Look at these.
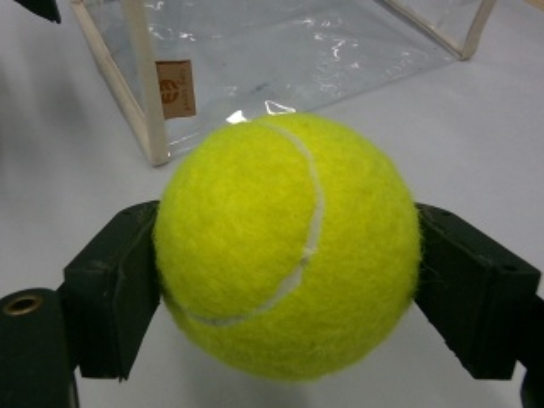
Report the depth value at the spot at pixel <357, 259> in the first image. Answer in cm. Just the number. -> 7
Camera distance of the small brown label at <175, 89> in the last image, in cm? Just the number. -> 19
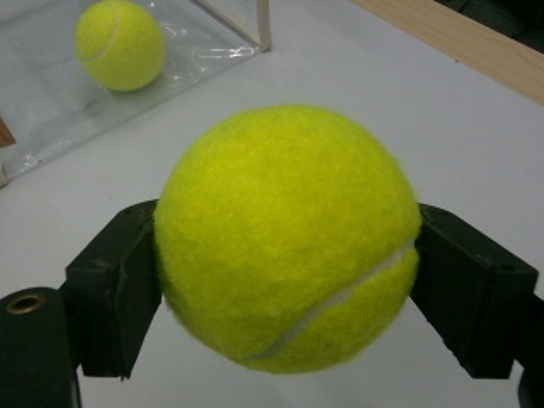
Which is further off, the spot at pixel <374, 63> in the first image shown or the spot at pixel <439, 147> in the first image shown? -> spot at pixel <374, 63> in the first image shown
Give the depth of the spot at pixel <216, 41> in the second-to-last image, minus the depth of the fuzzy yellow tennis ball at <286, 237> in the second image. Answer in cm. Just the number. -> 22
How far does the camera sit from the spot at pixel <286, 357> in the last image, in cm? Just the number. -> 8
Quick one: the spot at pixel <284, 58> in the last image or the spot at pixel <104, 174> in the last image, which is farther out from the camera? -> spot at pixel <284, 58> in the last image
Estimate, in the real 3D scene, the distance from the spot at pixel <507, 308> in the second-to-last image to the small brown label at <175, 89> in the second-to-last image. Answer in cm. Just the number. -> 17
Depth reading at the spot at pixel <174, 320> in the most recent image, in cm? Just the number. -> 21
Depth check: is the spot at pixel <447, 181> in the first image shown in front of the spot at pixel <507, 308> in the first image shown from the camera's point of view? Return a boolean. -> false
